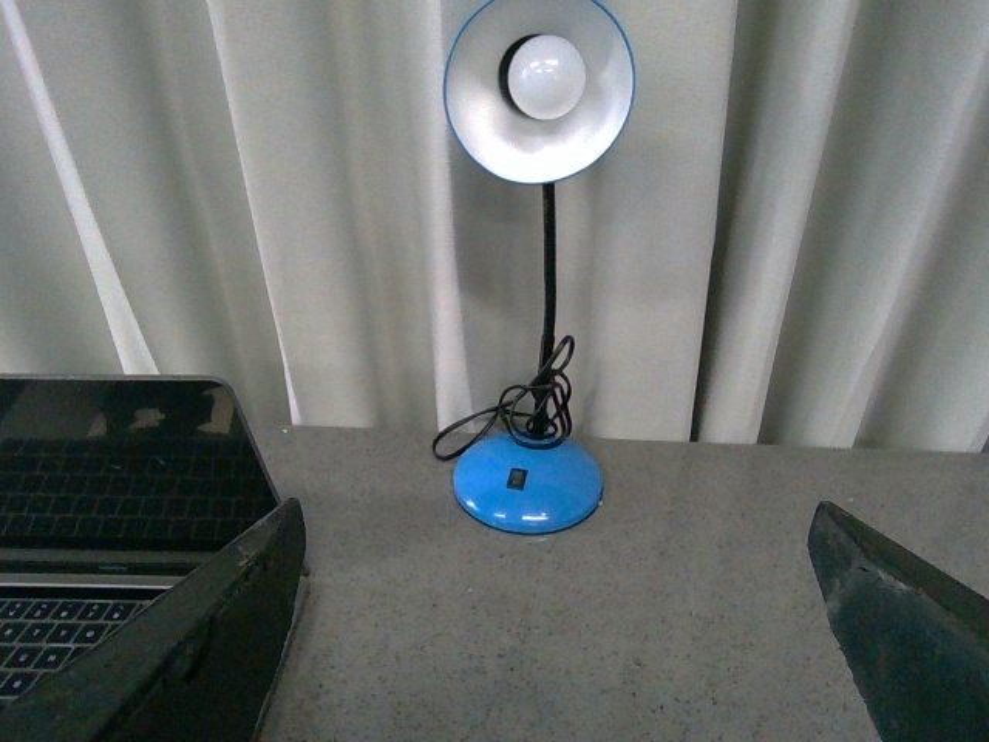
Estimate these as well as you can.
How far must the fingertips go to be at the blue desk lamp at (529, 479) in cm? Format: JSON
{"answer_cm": 44}

